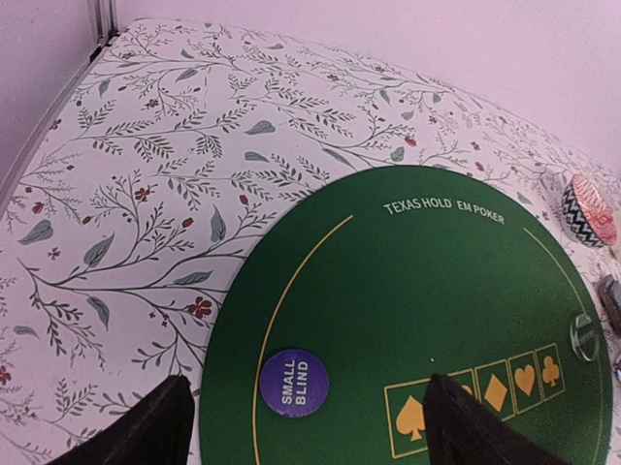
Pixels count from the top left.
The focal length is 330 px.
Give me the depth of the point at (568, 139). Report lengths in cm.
Looks like 53.6 centimetres.
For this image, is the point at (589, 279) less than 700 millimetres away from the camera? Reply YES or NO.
YES
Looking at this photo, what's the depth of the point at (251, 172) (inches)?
It's 11.1 inches away.
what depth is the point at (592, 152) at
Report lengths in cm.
55.2 centimetres, roughly.
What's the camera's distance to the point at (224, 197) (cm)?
Roughly 26.4 centimetres.
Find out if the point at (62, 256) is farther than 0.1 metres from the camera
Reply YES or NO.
YES
